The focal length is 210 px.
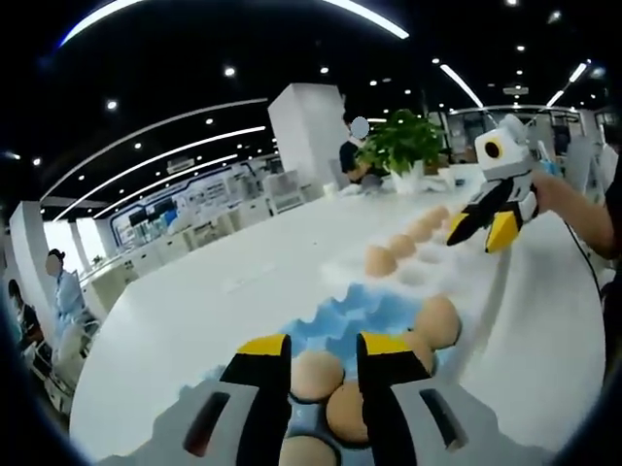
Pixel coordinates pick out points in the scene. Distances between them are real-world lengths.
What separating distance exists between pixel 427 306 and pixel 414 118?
74.1cm

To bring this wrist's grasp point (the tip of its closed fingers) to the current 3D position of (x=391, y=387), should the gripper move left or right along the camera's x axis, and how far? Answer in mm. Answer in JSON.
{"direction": "right", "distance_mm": 27}

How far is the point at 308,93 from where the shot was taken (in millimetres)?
2988

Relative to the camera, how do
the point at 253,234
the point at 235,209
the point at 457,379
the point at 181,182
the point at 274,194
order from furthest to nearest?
the point at 181,182, the point at 274,194, the point at 235,209, the point at 253,234, the point at 457,379

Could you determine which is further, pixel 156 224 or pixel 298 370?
pixel 156 224

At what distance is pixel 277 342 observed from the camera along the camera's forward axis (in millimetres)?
98

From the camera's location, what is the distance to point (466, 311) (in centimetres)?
14.3

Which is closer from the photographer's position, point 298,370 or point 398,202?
point 298,370

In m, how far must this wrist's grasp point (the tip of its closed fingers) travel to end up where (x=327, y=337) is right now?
0.056

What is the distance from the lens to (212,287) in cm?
41.9

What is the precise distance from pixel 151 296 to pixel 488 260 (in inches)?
30.74

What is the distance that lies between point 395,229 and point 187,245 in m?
2.501

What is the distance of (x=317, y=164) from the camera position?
3.210 meters

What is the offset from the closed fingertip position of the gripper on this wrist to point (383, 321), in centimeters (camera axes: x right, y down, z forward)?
(6.5, 3.0, 5.7)

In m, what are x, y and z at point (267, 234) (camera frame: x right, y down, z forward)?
(-0.188, -0.014, 0.748)

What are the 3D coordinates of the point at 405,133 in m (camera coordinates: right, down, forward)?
(0.312, -0.376, 0.627)

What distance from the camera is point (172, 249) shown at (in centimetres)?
203.3

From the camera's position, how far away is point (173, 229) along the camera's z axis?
214.2 centimetres

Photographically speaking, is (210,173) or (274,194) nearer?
(274,194)

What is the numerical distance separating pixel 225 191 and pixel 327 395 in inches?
263.40

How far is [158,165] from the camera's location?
175.83 inches

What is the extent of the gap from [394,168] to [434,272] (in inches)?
23.66

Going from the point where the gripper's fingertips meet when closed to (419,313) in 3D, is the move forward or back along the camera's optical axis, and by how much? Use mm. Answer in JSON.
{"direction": "forward", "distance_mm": 25}

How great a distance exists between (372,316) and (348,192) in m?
0.955

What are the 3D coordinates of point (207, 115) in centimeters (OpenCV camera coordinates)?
(-232.7, -257.7, 329.7)

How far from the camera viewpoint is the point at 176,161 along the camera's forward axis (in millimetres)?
4938

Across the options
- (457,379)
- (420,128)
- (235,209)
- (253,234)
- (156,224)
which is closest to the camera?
(457,379)
